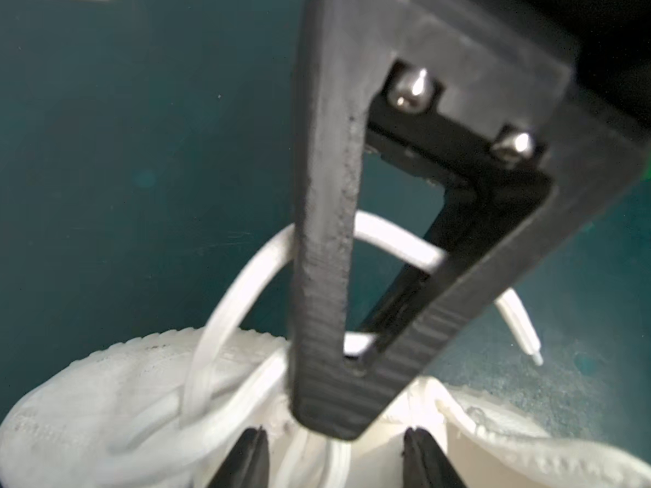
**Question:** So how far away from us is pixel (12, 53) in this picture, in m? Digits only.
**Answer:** 0.299

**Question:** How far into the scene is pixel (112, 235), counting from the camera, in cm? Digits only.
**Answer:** 22.9

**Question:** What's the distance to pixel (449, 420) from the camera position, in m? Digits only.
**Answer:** 0.118

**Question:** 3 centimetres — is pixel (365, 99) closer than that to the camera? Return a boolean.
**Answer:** False

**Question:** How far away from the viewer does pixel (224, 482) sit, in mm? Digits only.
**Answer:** 76

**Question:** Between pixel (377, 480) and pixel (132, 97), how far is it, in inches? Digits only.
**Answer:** 11.3

